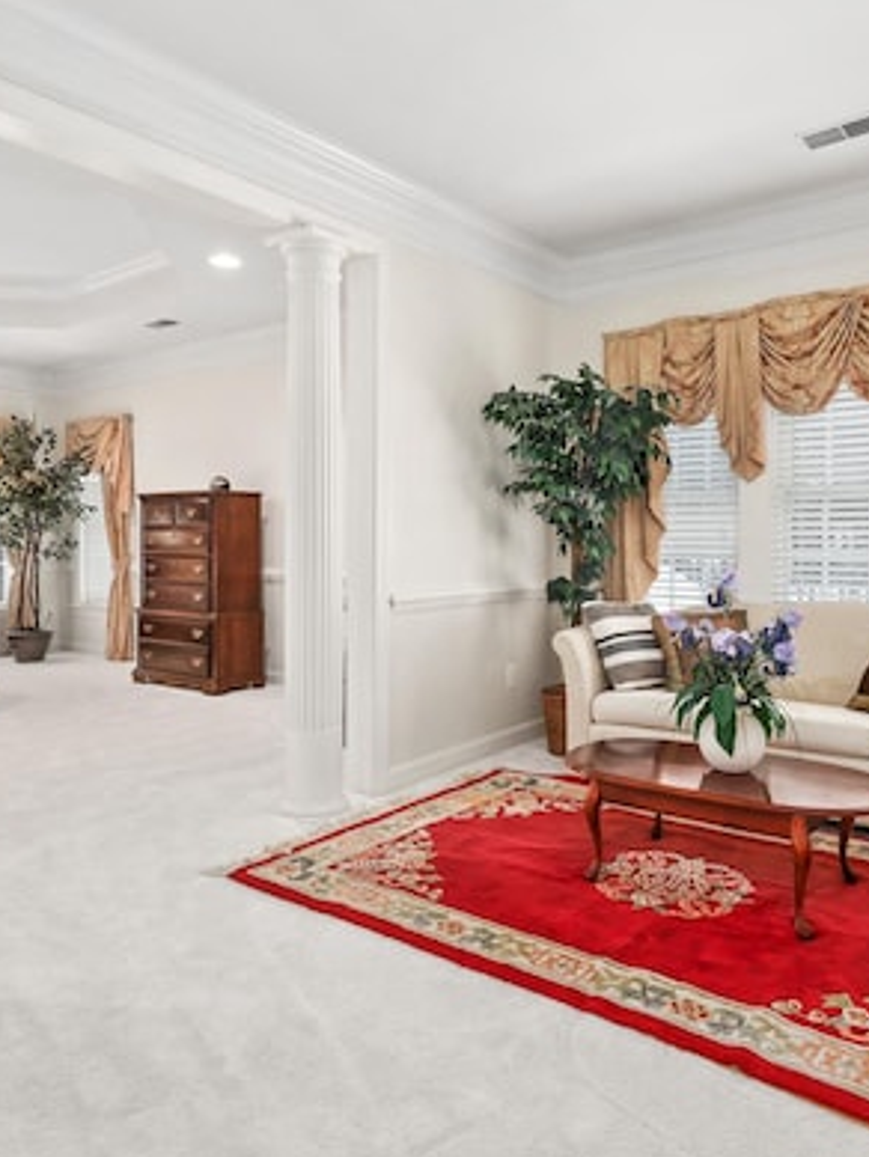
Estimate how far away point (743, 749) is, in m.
3.16
